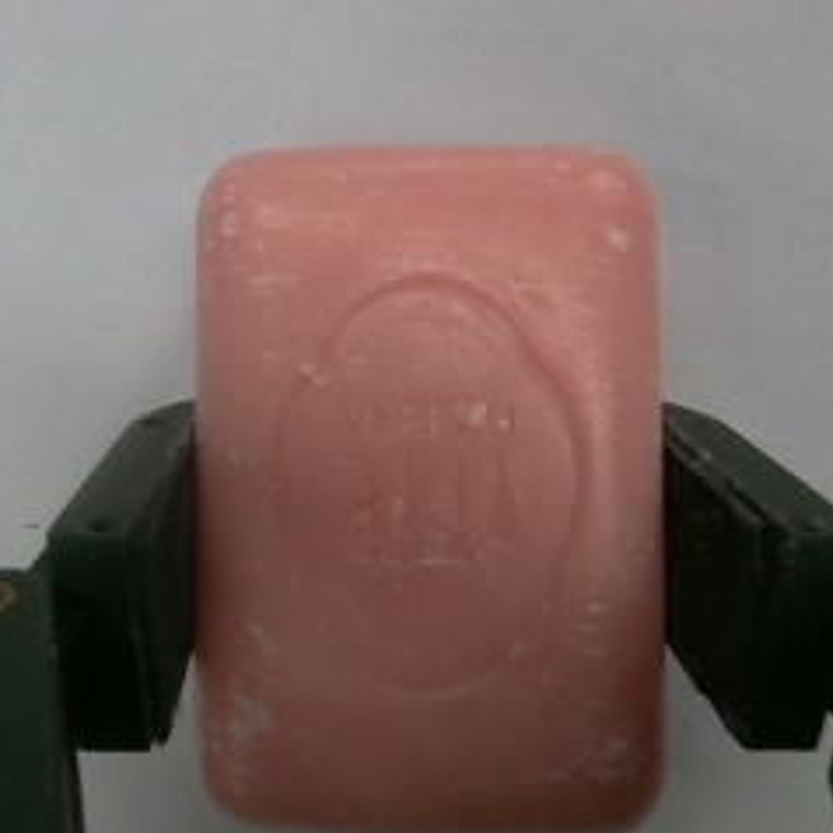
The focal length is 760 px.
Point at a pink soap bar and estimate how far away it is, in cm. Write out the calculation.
Position in the image: (428, 610)
Endpoints: (197, 490), (659, 490)
Size in pixels = 659 - 197 = 462 px
Physical size: about 4.4 cm
Distance = focal length * physical size / size in pixels = 760 * 4.4 / 462 = 7.2 cm
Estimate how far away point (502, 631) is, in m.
0.070
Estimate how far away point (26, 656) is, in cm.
5.7
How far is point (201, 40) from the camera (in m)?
0.112
